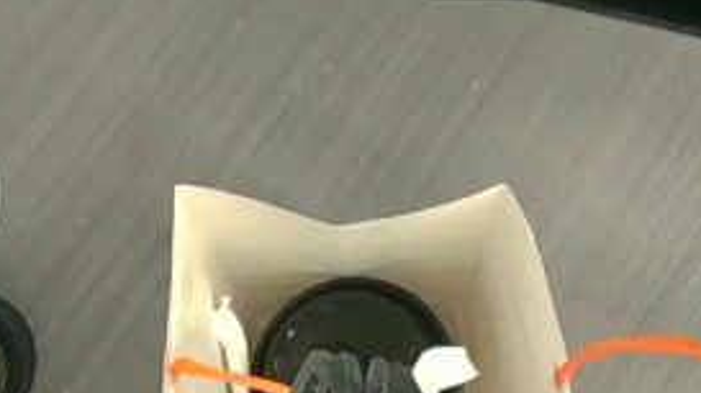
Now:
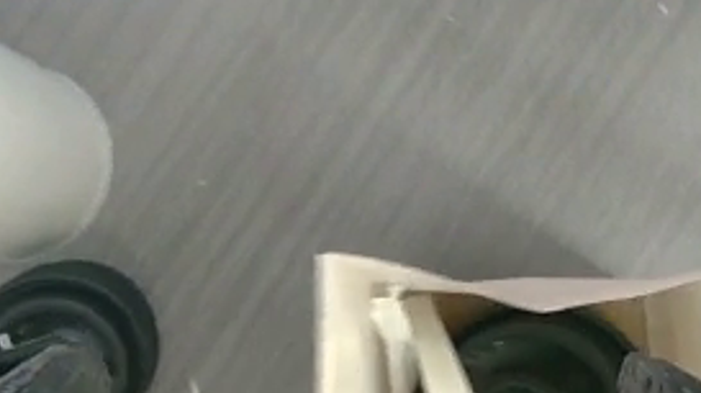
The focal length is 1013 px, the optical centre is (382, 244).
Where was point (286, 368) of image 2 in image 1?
[150, 382]
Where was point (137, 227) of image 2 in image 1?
[20, 260]
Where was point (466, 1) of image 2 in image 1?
[313, 74]
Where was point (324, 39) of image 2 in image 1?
[193, 102]
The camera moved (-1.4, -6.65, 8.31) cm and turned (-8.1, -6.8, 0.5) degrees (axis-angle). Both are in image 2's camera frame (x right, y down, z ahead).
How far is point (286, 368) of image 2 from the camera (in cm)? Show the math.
Same point in image 1: (150, 382)
Lens distortion: small
Corrected for the turn = (150, 382) rotated by (8.1, 6.8, -0.5) degrees = (276, 238)
Shift in y = 238 - 368 = -130 px
Pixels from centre = 238 - 244 = -6 px
Depth = (focal length × move down - pixels from centre × move ahead) / shift = (1013 × (-6.65) - (-6) × 8.31) / (-130) = (-6736.45 - (-49.86)) / (-130) = -6686.59 / (-130) = 51.4 cm
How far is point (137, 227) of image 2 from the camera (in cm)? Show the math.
Same point in image 1: (20, 260)
Lens distortion: small
Corrected for the turn = (20, 260) rotated by (8.1, 6.8, -0.5) degrees = (148, 120)
Shift in y = 120 - 227 = -107 px
Pixels from centre = 120 - 244 = -124 px
Depth = (focal length × move down - pixels from centre × move ahead) / shift = (1013 × (-6.65) - (-124) × 8.31) / (-107) = (-6736.45 - (-1030.44)) / (-107) = -5706.01 / (-107) = 53.3 cm
